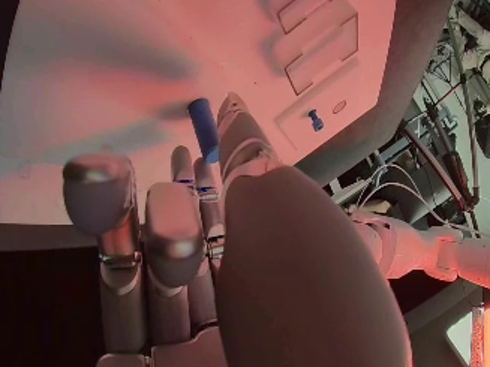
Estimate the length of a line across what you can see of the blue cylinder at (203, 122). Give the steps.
Actual size ≈ 4.3 cm
Edges: (196, 99), (216, 162)
Size in the image = √((216 − 196)² + (162 − 99)²) = 66 px
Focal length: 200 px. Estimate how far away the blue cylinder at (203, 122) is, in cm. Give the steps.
Depth = focal length × actual size / size in the image = 200 × 4.3 / 66 = 13.0 cm
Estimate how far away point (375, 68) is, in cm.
21.4
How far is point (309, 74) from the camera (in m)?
0.154
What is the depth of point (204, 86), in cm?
14.2
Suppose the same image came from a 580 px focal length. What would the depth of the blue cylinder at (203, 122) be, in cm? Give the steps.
Depth = focal length × actual size / size in the image = 580 × 4.3 / 66 = 37.8 cm
